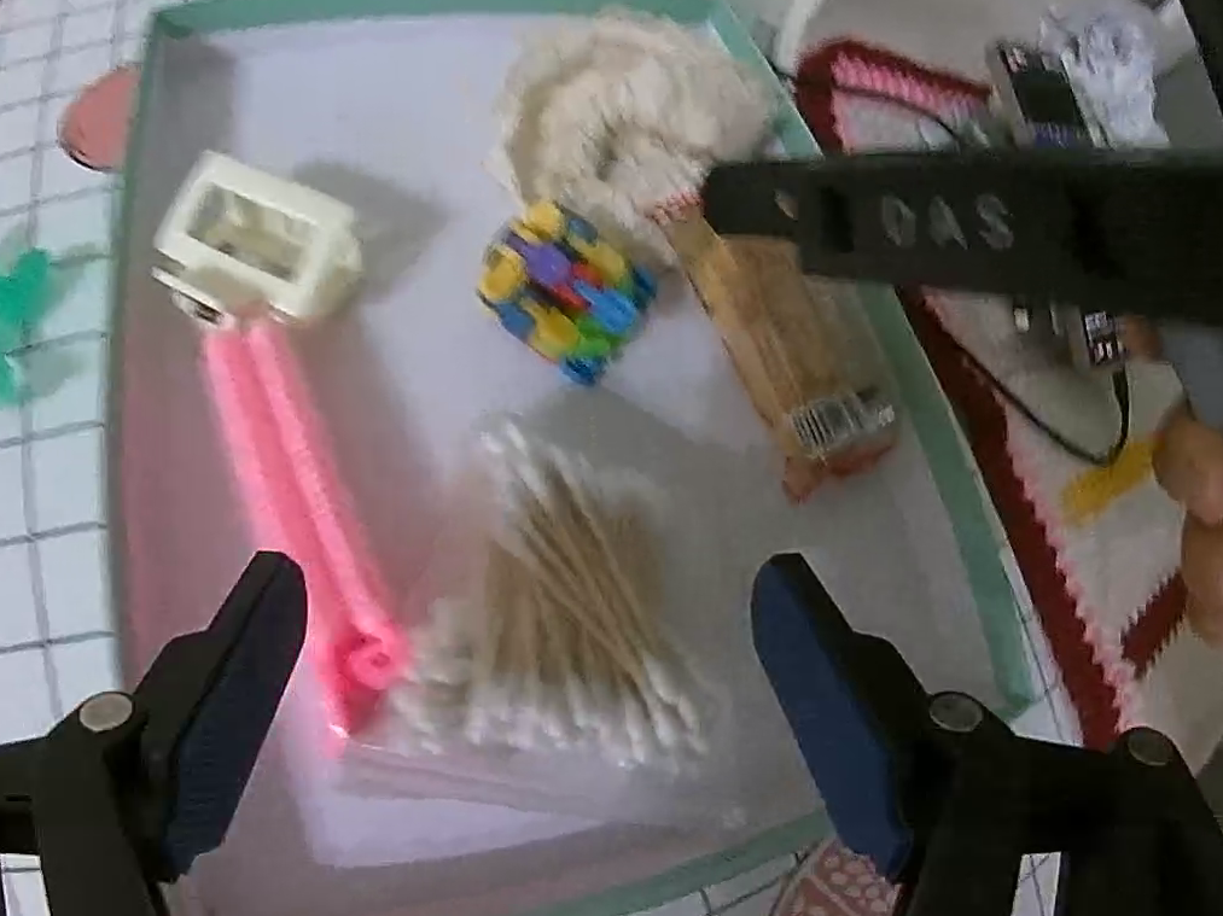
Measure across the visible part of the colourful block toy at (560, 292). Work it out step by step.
Real span ~ 3.6 cm
Endpoints: (521, 341), (604, 238)
Span in the image = sqrt((604 - 521)**2 + (341 - 238)**2) = 132 px
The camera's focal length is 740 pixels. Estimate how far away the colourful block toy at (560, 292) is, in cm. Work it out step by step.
Depth = focal length * real span / span in the image = 740 * 3.6 / 132 = 20.2 cm
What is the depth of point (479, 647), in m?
0.136
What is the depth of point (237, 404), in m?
0.167
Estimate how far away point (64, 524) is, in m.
0.169
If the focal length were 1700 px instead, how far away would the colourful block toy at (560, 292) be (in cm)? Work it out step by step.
Depth = focal length * real span / span in the image = 1700 * 3.6 / 132 = 46.4 cm
